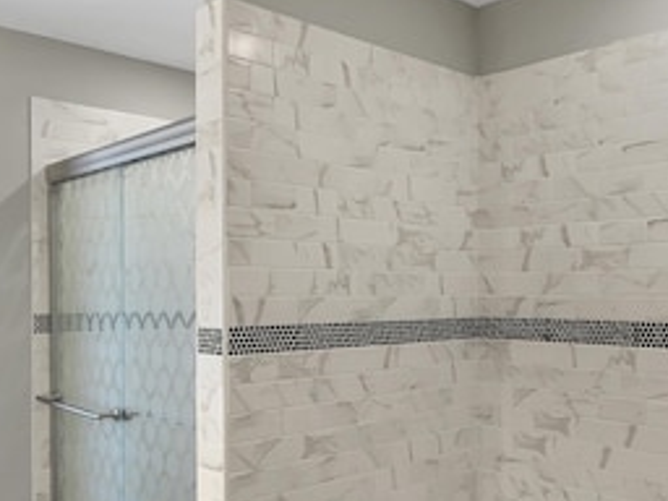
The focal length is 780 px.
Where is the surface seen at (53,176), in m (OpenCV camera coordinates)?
(-1.05, -0.26, 3.01)

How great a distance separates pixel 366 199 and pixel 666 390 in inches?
39.7

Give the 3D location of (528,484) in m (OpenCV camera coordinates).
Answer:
(0.64, 0.77, 2.47)

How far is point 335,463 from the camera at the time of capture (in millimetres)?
2149

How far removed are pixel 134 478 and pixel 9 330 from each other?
80 cm

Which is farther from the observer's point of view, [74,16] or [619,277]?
[74,16]

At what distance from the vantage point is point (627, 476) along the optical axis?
2.21 m

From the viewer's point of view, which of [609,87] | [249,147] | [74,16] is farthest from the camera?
[74,16]

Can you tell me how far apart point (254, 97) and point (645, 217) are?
1.14 metres

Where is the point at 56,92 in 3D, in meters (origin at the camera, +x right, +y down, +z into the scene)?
(-1.04, -0.57, 3.08)

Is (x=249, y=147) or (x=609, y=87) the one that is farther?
(x=609, y=87)

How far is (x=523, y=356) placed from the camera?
99.5 inches

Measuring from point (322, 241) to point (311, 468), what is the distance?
0.63 metres

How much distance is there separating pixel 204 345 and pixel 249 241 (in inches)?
11.6

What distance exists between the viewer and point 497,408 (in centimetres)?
259

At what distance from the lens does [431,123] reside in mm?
2572

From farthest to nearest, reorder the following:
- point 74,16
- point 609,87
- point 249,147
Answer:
point 74,16, point 609,87, point 249,147

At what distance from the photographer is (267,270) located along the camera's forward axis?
204 cm

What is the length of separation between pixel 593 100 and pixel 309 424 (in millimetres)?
1285

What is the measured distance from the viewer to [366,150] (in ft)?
7.67

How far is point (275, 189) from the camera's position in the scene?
2.08m

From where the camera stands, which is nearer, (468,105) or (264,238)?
(264,238)

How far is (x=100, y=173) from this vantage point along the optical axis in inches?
109
